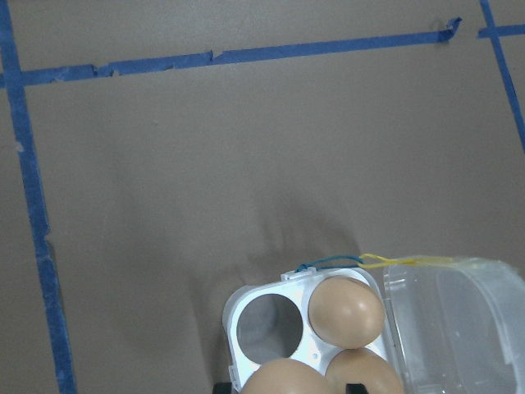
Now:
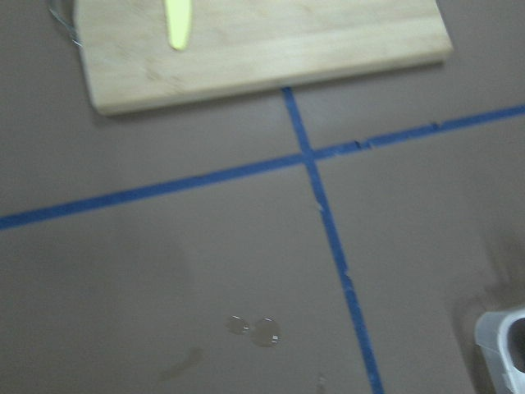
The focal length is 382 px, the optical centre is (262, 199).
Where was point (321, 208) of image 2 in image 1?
[21, 150]
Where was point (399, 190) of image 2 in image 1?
[143, 132]
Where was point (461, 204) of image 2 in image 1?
[229, 156]
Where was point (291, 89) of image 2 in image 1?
out of view
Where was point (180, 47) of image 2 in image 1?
out of view
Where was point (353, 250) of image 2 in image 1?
[61, 210]
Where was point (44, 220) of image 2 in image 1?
out of view
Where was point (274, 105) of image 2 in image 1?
out of view
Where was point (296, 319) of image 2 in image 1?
out of view
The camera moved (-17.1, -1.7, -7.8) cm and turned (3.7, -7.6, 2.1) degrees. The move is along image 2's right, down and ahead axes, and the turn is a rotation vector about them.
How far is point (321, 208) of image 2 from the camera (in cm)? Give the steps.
In image 1: (21, 150)
Lens distortion: small
Without the rotation = (21, 150) rotated by (-3.7, 7.6, -2.1) degrees = (87, 185)
Disparity in x = 87 − 321 = -234 px
Pixels from centre = 87 − 262 = -175 px
Depth = (focal length × move right − pixels from centre × move ahead) ÷ disparity = (382 × (-17.1) − (-175) × (-7.8)) ÷ (-234) = (-6532.2 − 1365) ÷ (-234) = -7897.2 ÷ (-234) = 33.7 cm
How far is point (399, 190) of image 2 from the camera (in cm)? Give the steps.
In image 1: (143, 132)
Lens distortion: small
Without the rotation = (143, 132) rotated by (-3.7, 7.6, -2.1) degrees = (196, 162)
Disparity in x = 196 − 399 = -203 px
Pixels from centre = 196 − 262 = -66 px
Depth = (focal length × move right − pixels from centre × move ahead) ÷ disparity = (382 × (-17.1) − (-66) × (-7.8)) ÷ (-203) = (-6532.2 − 514.8) ÷ (-203) = -7047 ÷ (-203) = 34.7 cm
